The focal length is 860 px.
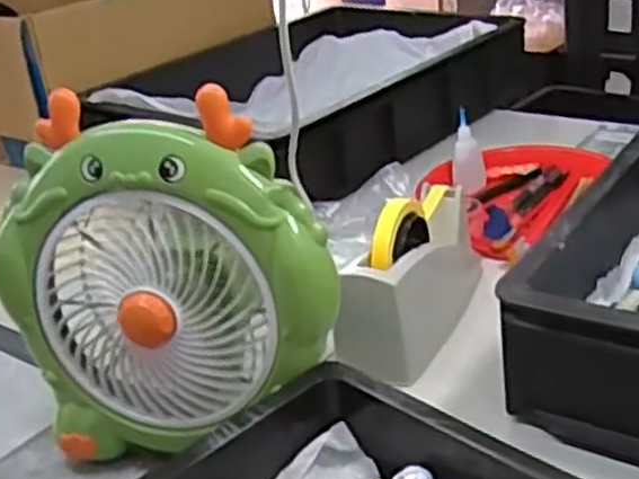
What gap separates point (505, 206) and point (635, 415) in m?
0.402

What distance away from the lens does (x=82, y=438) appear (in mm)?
680

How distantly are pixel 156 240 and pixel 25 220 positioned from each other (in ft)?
0.312

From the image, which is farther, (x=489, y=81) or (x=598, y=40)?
(x=598, y=40)

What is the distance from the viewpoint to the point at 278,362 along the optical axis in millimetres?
592

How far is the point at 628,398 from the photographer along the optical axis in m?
0.588

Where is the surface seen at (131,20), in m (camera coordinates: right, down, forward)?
(-0.278, -0.323, 1.289)

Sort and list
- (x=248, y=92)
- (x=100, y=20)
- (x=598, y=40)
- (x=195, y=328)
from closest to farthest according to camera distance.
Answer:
1. (x=195, y=328)
2. (x=100, y=20)
3. (x=248, y=92)
4. (x=598, y=40)

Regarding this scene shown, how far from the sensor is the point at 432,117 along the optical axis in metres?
1.161

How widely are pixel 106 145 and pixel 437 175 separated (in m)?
0.534

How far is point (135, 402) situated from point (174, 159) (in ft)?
0.655

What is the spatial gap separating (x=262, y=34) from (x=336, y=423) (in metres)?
1.034

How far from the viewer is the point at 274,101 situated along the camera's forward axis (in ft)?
4.751

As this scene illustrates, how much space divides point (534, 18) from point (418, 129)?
1676 mm

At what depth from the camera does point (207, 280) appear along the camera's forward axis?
0.606 m

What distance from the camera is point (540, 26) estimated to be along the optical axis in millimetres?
2638

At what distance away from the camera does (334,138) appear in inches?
40.70

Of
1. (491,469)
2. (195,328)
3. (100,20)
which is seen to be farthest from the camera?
(100,20)

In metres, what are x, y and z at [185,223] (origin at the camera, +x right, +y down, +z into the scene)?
(-0.090, -0.011, 0.588)

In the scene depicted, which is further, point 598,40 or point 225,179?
point 598,40

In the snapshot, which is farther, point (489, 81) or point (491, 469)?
point (489, 81)

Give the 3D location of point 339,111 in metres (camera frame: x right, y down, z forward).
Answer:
(0.024, -0.154, 1.028)

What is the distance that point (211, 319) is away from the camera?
613mm
